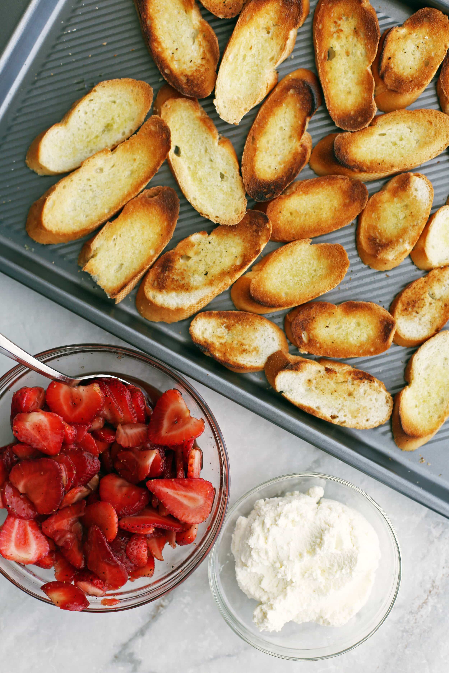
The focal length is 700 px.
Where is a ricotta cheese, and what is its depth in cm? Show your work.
Location: (305, 560)
Endpoints: (232, 550), (376, 568)
Apparent size = sqrt((376 - 232)**2 + (568 - 550)**2) = 145 px
Actual size ~ 8.6 cm
Distance = focal length * actual size / apparent size = 700 * 8.6 / 145 = 41.5 cm
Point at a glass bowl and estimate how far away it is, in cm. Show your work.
Location: (310, 631)
Endpoints: (222, 615), (394, 537)
Apparent size = sqrt((394 - 222)**2 + (615 - 537)**2) = 189 px
Actual size ~ 11.9 cm
Distance = focal length * actual size / apparent size = 700 * 11.9 / 189 = 44.1 cm
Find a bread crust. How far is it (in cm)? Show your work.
Location: (136, 143)
Endpoints: (32, 237), (169, 131)
Apparent size = sqrt((169 - 32)**2 + (237 - 131)**2) = 173 px
Actual size ~ 10.4 cm
Distance = focal length * actual size / apparent size = 700 * 10.4 / 173 = 42.1 cm
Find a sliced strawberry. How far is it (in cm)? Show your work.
Location: (184, 497)
Endpoints: (147, 484), (211, 507)
Apparent size = sqrt((211 - 147)**2 + (507 - 484)**2) = 68 px
Actual size ~ 3.8 cm
Distance = focal length * actual size / apparent size = 700 * 3.8 / 68 = 39.1 cm
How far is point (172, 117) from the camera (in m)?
0.422
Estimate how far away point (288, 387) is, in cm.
42.7
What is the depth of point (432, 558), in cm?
46.0
